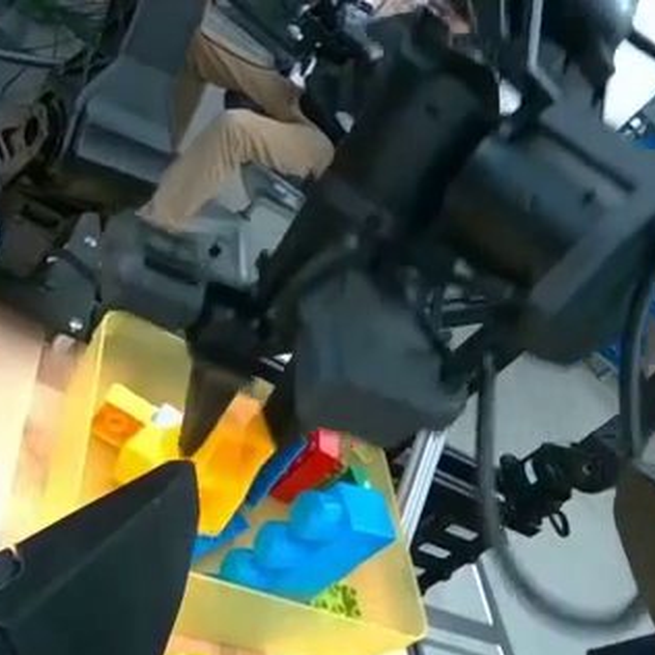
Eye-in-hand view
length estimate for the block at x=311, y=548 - 9.2 centimeters.
